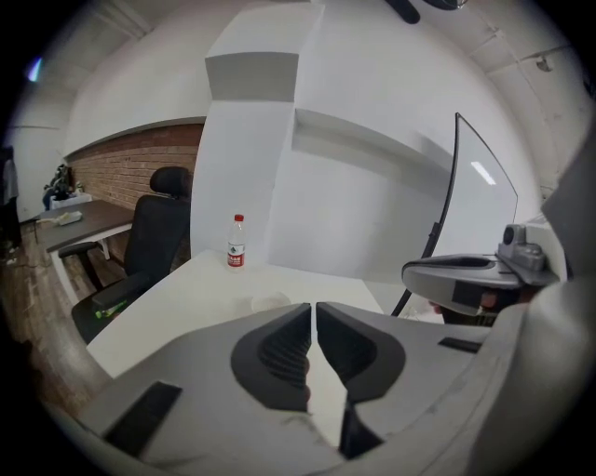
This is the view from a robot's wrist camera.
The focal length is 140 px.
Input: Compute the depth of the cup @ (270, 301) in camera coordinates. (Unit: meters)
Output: 0.336m
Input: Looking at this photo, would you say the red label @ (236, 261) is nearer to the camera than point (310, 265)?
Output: yes
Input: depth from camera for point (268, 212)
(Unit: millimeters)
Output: 554mm
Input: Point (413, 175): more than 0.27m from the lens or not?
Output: yes
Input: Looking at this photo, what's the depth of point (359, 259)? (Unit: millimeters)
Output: 819mm
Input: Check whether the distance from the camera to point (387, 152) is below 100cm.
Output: yes
